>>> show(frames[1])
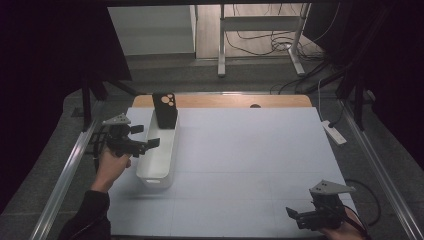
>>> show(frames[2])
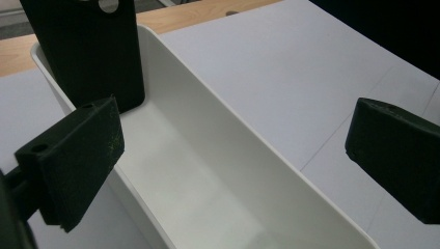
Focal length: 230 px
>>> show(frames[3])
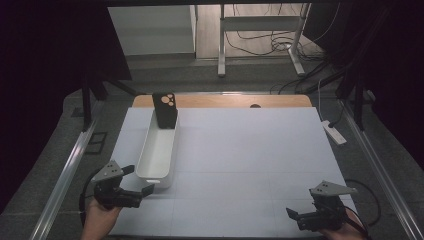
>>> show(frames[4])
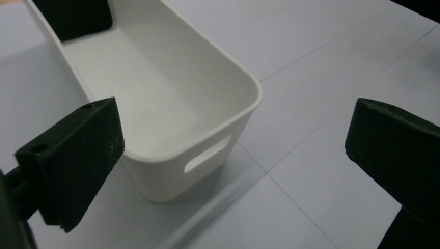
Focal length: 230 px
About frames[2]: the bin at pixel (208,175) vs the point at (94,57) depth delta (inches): 1.5
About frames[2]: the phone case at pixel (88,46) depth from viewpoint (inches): 7.6
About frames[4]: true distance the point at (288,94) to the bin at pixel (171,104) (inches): 5.8
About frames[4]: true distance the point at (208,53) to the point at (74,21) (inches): 8.1
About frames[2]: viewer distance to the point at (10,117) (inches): 9.0
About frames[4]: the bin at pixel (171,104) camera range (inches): 9.8
